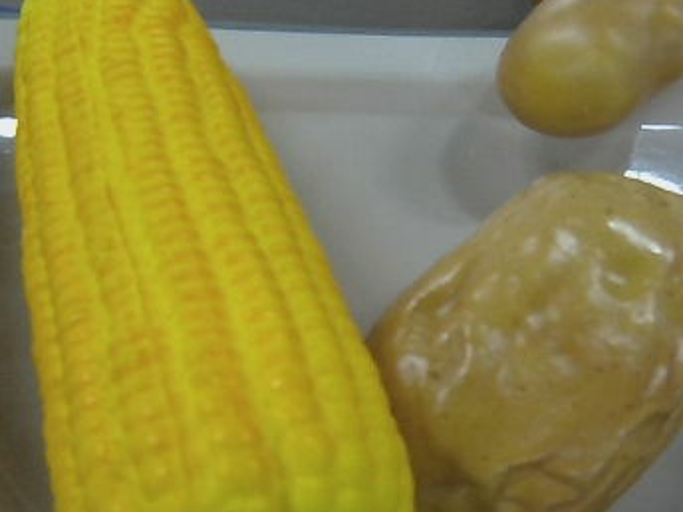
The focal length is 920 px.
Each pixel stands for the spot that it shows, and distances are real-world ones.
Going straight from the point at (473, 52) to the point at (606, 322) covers 5 inches.
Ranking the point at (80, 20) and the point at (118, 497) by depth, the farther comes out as the point at (80, 20).
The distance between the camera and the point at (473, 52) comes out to 10 inches.
